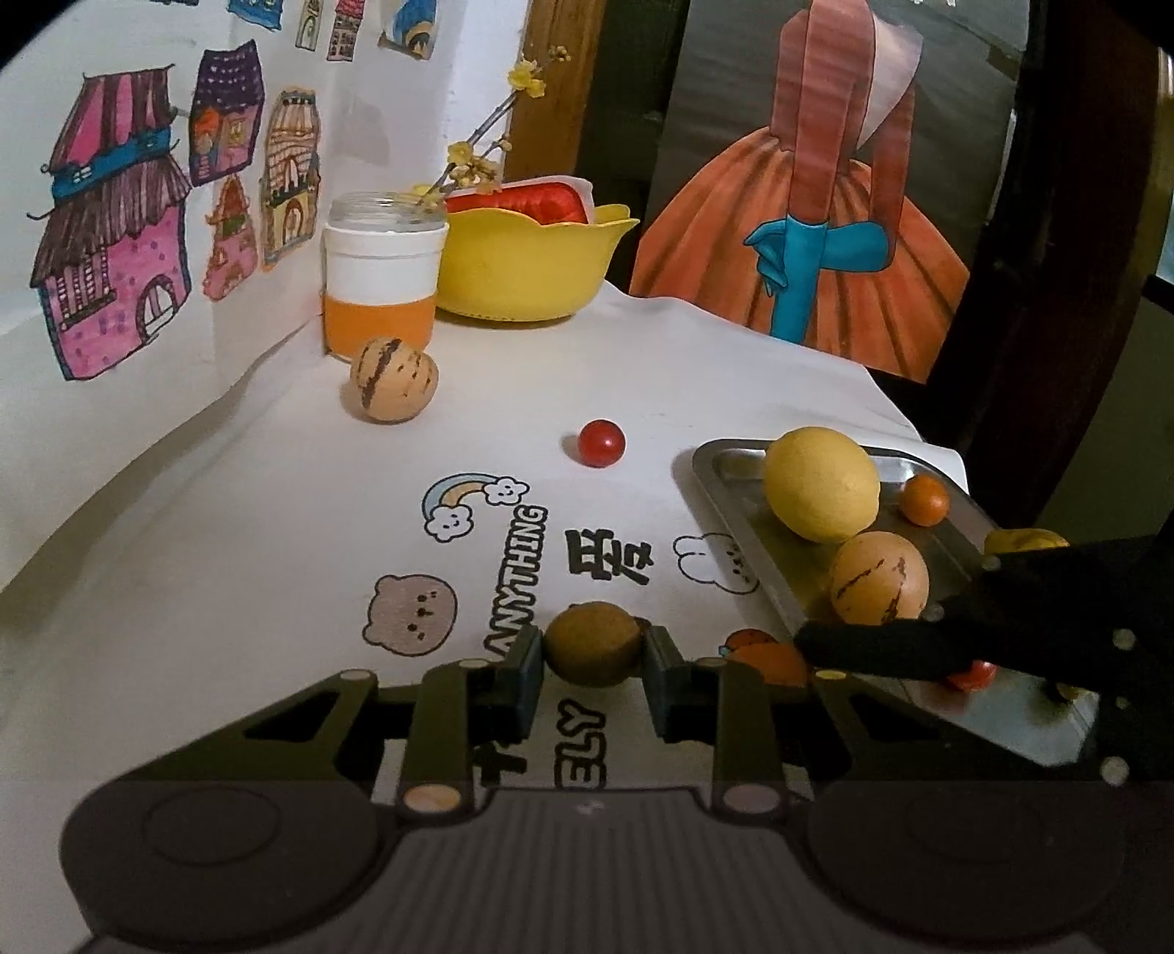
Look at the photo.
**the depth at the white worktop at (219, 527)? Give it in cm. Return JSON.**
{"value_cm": 19.2}

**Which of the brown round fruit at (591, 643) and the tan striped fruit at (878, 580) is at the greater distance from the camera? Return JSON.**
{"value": "tan striped fruit"}

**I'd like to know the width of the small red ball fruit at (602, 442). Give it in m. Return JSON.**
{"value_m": 0.025}

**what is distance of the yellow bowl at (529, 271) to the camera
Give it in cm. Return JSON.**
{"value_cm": 37.4}

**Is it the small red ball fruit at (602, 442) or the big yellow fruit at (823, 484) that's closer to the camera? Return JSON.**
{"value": "big yellow fruit"}

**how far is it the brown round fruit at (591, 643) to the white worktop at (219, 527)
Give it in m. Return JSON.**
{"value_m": 0.166}

